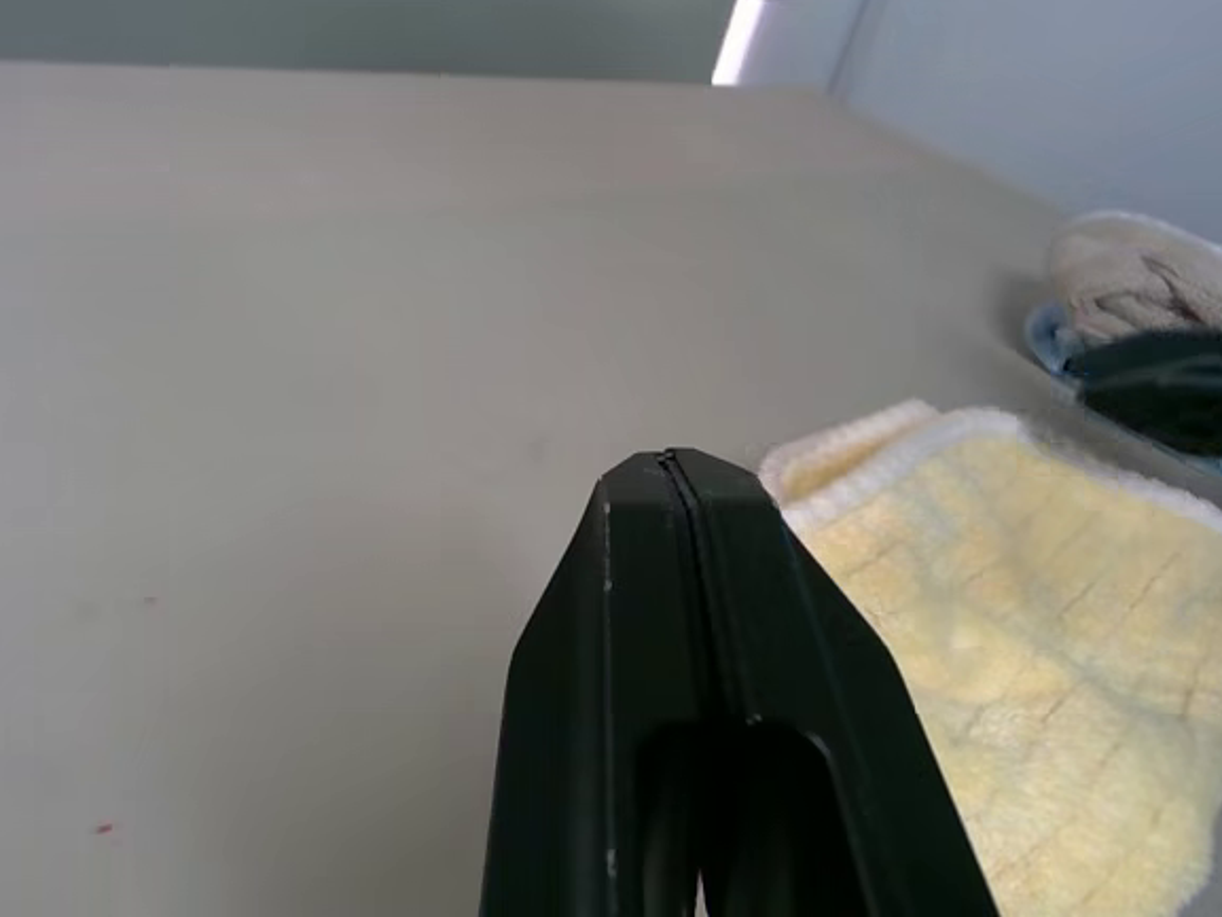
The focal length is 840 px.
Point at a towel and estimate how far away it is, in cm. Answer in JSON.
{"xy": [1057, 600], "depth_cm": 22.9}
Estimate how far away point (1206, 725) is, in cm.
20.6
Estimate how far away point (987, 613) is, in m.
0.219
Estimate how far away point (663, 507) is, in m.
0.074
